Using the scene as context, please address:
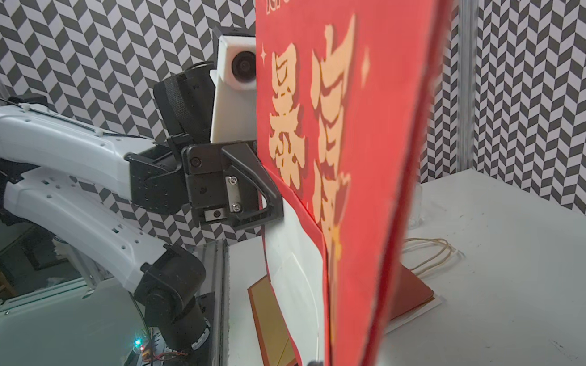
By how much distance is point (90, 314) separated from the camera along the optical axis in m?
0.58

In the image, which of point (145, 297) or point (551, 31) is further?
point (551, 31)

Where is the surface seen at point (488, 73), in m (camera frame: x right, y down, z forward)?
(0.458, -0.237, 0.693)

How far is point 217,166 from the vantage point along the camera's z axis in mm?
242

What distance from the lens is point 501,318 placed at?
392 millimetres

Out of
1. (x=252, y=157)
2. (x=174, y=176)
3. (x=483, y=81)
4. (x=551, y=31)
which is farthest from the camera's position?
(x=483, y=81)

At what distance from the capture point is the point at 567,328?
0.36 m

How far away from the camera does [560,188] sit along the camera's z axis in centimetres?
57.8

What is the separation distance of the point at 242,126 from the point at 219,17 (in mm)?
487

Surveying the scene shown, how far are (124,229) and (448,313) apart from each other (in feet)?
1.53

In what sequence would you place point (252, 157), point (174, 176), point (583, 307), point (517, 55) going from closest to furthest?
point (252, 157) < point (174, 176) < point (583, 307) < point (517, 55)

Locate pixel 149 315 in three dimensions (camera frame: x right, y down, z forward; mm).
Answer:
(-197, 172, 413)

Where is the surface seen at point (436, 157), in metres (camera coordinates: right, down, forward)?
(0.423, -0.067, 0.871)

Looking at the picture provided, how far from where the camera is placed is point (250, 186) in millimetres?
236

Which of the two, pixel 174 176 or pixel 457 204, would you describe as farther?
pixel 457 204

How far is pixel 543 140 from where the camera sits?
594mm

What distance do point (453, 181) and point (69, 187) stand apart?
0.80m

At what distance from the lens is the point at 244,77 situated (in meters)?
0.23

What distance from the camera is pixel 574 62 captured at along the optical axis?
51.5cm

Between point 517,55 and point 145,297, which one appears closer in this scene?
point 145,297

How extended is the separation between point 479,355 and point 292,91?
0.41m

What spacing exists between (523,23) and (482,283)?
0.49m

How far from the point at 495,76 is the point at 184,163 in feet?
2.40
